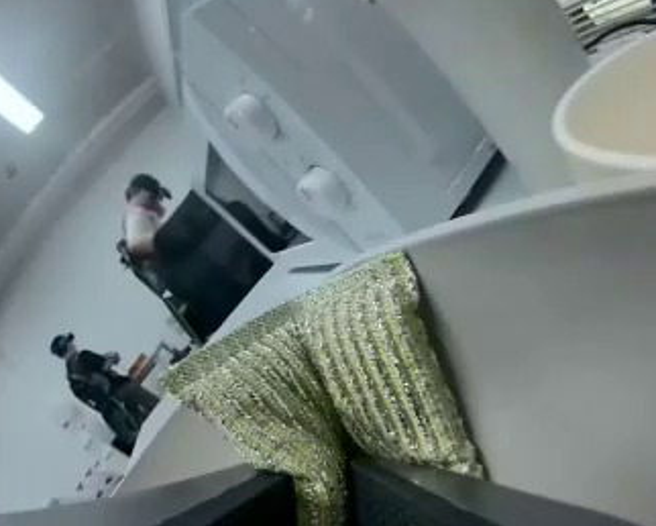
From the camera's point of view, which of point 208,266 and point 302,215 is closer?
point 302,215

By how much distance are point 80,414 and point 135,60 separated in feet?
13.049

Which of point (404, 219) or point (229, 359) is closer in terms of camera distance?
point (229, 359)

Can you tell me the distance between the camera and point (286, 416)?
0.301 feet

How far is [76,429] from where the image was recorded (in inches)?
109.03

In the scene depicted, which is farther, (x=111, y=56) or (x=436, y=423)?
(x=111, y=56)

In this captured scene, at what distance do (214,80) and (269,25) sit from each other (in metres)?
0.057

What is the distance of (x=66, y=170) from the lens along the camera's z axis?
101.19 inches

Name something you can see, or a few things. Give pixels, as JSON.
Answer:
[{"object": "gold-green mesh scrubber", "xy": [343, 372]}]

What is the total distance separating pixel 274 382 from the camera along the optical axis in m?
0.095

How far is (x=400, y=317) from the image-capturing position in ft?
0.316

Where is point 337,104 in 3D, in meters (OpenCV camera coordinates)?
(0.006, -0.106, 0.200)

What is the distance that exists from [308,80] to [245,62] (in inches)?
1.66

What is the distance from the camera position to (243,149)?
25.0cm

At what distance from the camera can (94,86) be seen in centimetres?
255.9

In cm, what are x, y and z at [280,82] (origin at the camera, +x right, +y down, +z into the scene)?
(-3.1, -11.7, 18.9)

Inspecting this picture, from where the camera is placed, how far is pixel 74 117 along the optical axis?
251.8 centimetres

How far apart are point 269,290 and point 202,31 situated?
49.9 cm
